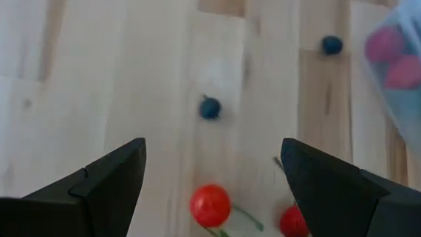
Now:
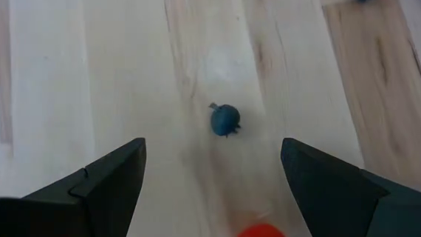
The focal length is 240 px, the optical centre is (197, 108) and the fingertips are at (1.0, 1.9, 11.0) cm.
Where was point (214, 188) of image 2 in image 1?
[190, 154]
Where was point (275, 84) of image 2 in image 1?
[251, 94]
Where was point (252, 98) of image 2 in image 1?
[232, 99]
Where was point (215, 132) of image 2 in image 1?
[201, 115]
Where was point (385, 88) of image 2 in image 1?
[324, 117]
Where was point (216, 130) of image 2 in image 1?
[202, 115]
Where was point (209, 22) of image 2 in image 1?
[217, 37]
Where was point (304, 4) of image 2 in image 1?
[288, 43]
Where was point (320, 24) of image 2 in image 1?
[294, 61]
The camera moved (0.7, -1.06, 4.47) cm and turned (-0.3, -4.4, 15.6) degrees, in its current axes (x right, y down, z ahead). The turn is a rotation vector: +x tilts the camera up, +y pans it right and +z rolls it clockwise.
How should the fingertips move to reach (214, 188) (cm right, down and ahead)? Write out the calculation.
Match in image 1: (190, 154)
Lens distortion: small
With the camera's turn undone = (190, 154) rotated by (0.3, 4.4, -15.6) degrees = (221, 151)
Parallax in y = 151 - 188 = -37 px
Pixels from centre = 151 - 108 = 43 px
Depth = (focal length * move down - pixels from centre * move ahead) / parallax = (240 * (-1.06) - 43 * 4.47) / (-37) = (-254.4 - 192.21) / (-37) = -446.61 / (-37) = 12.1 cm
Right of the camera = (x - centre x) * depth / focal length = (214 - 197) * 12.1 / 240 = 0.9 cm
Down from the camera = (y - centre y) * depth / focal length = (188 - 108) * 12.1 / 240 = 4.0 cm
From the fingertips = (right, down, depth) - fingertips = (0.9, 4.0, 12.1) - (1.0, 1.9, 11.0) = (-0.1, 2.1, 1.1) cm
Between the fingers? no
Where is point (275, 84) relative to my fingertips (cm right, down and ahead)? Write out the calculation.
Match in image 1: (251, 94)
Lens distortion: small
With the camera's turn undone = (251, 94) rotated by (0.3, 4.4, -15.6) degrees = (264, 76)
Parallax in x = 264 - 275 = -11 px
Pixels from centre = 264 - 197 = 67 px
Depth = (focal length * move right - pixels from centre * move ahead) / parallax = (240 * 0.7 - 67 * 4.47) / (-11) = (168 - 299.49) / (-11) = -131.49 / (-11) = 12.0 cm
Right of the camera = (x - centre x) * depth / focal length = (275 - 197) * 12.0 / 240 = 3.9 cm
Down from the camera = (y - centre y) * depth / focal length = (84 - 108) * 12.0 / 240 = -1.2 cm
From the fingertips = (right, down, depth) - fingertips = (3.9, -1.2, 12.0) - (1.0, 1.9, 11.0) = (2.9, -3.1, 1.0) cm
Between the fingers? no
